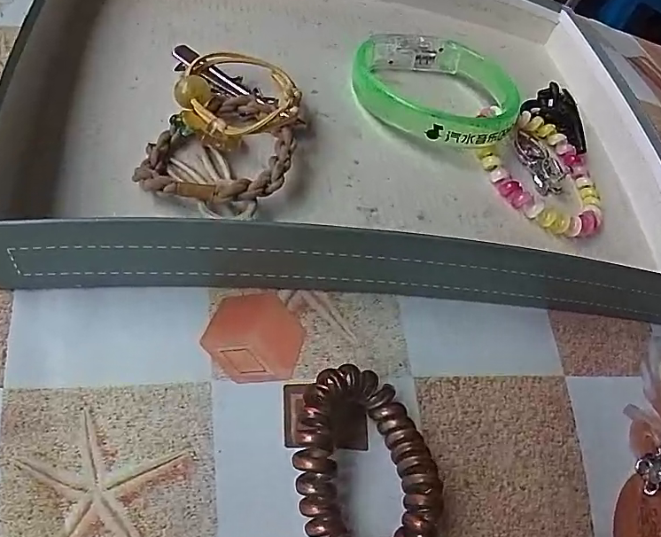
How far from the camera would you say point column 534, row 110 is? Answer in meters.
0.261 m

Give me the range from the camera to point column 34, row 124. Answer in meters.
0.185 m

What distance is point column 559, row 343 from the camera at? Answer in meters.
0.197 m

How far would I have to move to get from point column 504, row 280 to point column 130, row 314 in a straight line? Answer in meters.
0.123 m

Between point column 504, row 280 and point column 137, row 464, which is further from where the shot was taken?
point column 504, row 280

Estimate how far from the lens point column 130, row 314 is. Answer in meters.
0.160 m

